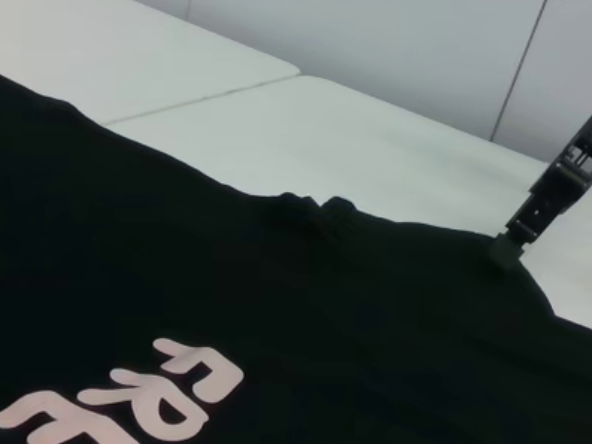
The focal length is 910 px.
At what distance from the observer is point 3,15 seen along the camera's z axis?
2.544 ft

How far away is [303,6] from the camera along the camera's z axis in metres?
0.889

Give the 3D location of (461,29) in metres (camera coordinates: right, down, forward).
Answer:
(0.151, -0.177, 0.834)

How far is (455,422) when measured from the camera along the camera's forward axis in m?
0.401

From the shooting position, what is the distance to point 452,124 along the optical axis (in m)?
0.864

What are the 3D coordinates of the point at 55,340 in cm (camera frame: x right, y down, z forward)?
(-9.9, 4.9, 37.4)

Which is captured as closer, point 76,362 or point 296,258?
point 76,362

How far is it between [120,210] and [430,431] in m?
0.207

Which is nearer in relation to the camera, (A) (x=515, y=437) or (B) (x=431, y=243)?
(A) (x=515, y=437)

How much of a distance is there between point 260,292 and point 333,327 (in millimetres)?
40

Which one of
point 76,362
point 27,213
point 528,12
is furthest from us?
point 528,12

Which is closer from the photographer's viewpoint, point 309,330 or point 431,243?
point 309,330

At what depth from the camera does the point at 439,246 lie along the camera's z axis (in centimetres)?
56.5

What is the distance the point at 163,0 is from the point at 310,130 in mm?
313

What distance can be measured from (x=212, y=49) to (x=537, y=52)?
0.298m

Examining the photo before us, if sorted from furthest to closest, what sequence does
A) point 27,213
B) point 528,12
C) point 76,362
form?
point 528,12
point 27,213
point 76,362

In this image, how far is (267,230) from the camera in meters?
0.520

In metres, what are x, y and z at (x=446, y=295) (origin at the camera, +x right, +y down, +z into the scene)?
(0.082, 0.040, 0.507)

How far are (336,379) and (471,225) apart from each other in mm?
263

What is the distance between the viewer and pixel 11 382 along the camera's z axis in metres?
0.344

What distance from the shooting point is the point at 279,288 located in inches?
18.21

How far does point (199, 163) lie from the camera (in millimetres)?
604

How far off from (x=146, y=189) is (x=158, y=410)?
203 millimetres
